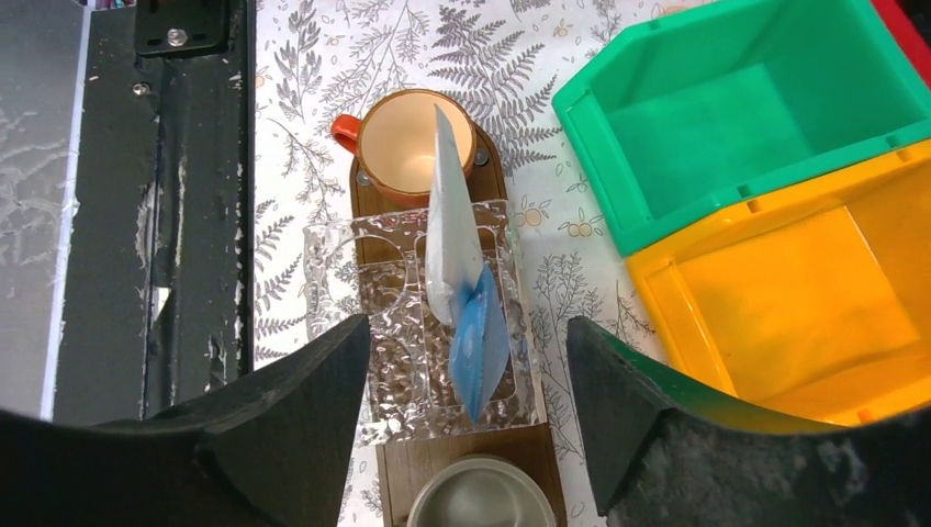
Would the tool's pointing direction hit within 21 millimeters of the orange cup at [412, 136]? No
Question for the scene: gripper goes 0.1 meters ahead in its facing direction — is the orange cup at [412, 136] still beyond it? Yes
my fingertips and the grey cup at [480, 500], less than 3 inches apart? No
